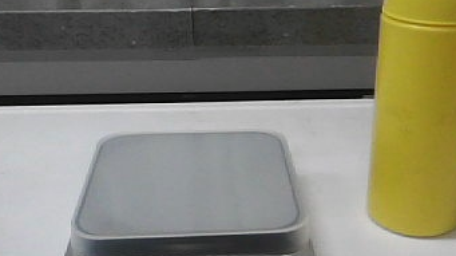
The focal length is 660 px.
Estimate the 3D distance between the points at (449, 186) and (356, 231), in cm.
6.7
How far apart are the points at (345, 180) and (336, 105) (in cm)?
16.0
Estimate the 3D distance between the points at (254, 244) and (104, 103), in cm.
32.5
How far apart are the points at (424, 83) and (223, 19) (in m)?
0.283
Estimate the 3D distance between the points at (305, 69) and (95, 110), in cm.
21.4
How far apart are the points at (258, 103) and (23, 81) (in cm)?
24.1
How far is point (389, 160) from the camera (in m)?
0.425
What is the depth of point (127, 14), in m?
0.626
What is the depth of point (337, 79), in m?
0.674
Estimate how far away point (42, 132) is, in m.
0.595
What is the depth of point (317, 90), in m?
0.675
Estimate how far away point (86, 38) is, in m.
0.633
